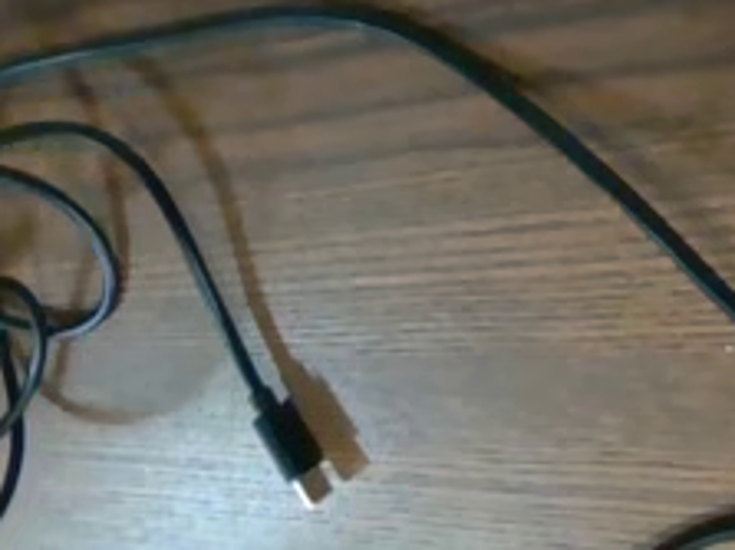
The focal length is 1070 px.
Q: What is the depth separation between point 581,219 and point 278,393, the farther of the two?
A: 0.058 metres
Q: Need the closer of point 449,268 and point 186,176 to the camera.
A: Point 449,268
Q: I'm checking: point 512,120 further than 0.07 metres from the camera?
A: Yes
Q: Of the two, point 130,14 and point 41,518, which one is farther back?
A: Point 41,518
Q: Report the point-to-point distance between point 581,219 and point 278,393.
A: 0.089 metres
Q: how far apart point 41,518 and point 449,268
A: 0.176 metres
